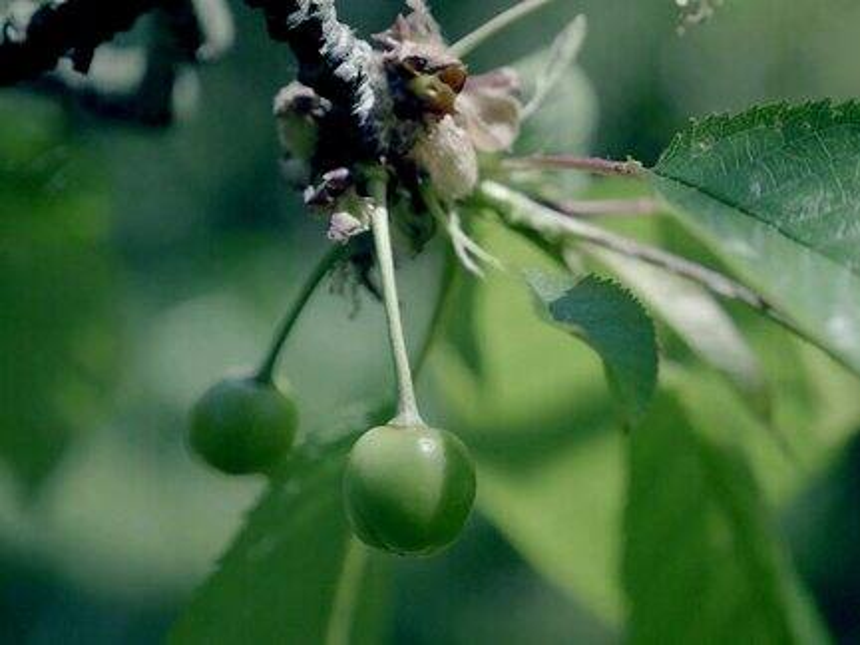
what's the real distance the dried flower petal @ (448, 158) to the unripe green cherry @ (409, 488)
A) 30 millimetres
B) 61 millimetres
C) 43 millimetres

C

How big is the cherry fruit stem @ (393, 313) along its longest side?
A) 65 millimetres
B) 114 millimetres
C) 21 millimetres
D) 37 millimetres

C

Grasp planning: width of the unripe green cherry @ (409, 488)?

12 millimetres

